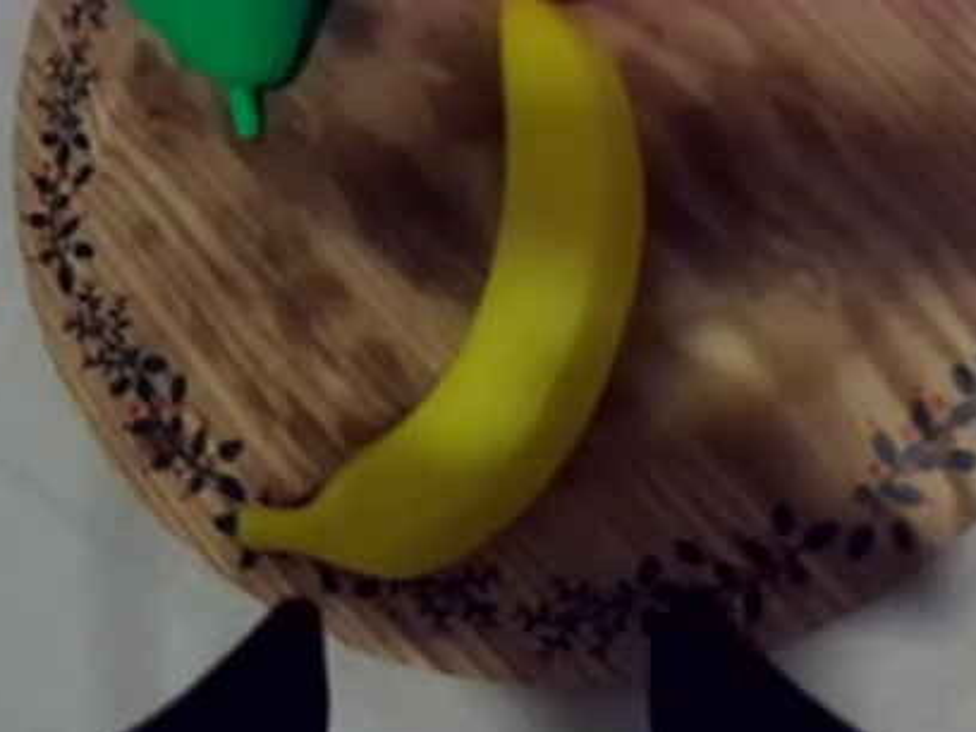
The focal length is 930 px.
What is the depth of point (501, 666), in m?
0.22
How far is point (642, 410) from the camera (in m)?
0.21
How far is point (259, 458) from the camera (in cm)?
23.1
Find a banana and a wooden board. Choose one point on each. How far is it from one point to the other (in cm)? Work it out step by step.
Banana: pixel (539, 324), depth ≈ 18.5 cm
Wooden board: pixel (845, 290), depth ≈ 20.1 cm
Offset across the image ≈ 7.1 cm
Depth offset = 20.1 - 18.5 = 1.6 cm
Straight-line distance = sqrt(offset across the image^2 + depth offset^2) = sqrt(7.1^2 + 1.6^2) = 7.3 cm
